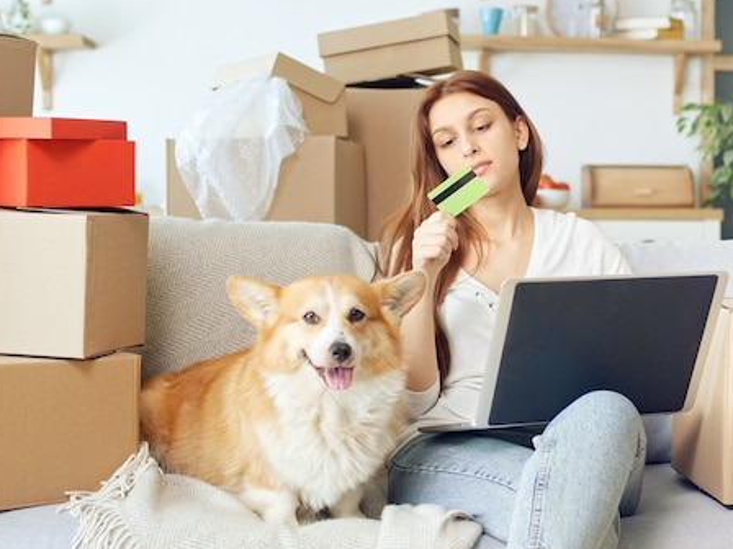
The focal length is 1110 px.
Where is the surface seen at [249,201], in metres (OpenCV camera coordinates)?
(-0.30, -0.19, 2.90)

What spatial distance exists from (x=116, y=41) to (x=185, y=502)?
3.59m

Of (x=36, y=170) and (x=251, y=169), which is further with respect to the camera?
(x=251, y=169)

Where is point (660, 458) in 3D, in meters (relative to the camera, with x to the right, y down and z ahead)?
(0.54, 0.34, 2.02)

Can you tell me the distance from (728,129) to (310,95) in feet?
7.76

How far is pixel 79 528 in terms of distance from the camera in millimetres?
1565

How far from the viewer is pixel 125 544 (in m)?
1.52

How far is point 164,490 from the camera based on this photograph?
1.66m

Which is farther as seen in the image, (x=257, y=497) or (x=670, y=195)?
(x=670, y=195)

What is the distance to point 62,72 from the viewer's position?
190 inches

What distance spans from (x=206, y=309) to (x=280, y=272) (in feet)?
0.50

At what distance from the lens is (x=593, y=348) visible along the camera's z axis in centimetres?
162

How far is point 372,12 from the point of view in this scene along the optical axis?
4917 mm

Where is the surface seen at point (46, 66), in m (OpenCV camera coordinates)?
(-1.35, -0.88, 4.78)

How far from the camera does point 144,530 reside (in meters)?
1.54

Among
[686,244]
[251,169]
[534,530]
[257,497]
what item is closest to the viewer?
[534,530]

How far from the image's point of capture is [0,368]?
164 cm

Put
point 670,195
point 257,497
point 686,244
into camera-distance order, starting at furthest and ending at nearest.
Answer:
point 670,195 > point 686,244 > point 257,497

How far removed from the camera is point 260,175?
292cm

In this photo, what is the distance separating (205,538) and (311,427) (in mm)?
240

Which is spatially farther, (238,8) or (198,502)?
(238,8)

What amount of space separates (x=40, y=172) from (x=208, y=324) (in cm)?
47

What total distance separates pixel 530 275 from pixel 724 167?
10.1 feet
